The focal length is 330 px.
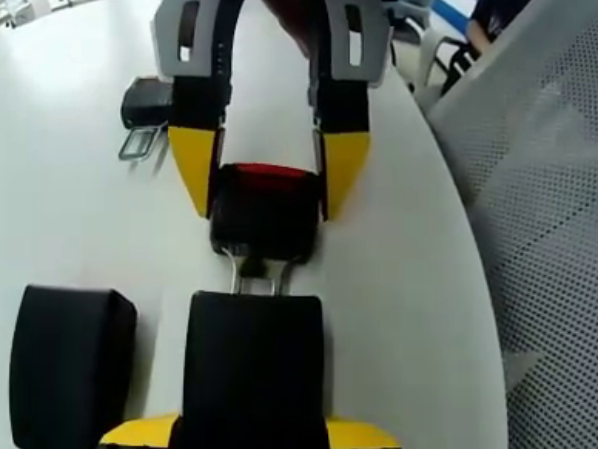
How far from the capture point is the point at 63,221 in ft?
0.485

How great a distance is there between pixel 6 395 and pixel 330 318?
15.9 cm

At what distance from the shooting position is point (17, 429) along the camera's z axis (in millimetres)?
67

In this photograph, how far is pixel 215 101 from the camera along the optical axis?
0.127m

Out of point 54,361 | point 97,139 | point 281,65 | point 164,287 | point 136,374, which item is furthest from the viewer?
point 281,65

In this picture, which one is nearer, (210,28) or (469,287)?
(210,28)

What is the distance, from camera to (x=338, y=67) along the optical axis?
127 millimetres

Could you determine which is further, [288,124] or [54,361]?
[288,124]

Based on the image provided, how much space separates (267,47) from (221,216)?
22.8 centimetres

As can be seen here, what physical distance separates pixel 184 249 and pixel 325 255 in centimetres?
6.8

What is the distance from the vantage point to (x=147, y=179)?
0.561 ft

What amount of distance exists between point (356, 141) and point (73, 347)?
140 millimetres

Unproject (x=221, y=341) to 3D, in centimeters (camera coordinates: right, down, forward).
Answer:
(-2.6, 3.9, 10.2)

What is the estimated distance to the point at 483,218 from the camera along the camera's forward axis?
20.3 centimetres

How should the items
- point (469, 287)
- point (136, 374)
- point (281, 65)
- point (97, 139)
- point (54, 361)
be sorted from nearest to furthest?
point (54, 361), point (136, 374), point (469, 287), point (97, 139), point (281, 65)

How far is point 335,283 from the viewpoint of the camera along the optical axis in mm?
149

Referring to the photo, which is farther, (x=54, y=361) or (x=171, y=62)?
(x=171, y=62)

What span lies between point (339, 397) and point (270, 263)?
0.066m

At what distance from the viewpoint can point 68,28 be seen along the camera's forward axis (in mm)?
349

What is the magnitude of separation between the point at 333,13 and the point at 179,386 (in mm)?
164

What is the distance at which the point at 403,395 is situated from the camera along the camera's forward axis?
4.83 inches

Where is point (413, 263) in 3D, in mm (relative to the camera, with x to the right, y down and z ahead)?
(60, 19, 163)

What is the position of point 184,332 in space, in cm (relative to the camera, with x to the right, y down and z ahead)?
(-4.8, 4.5, 12.5)
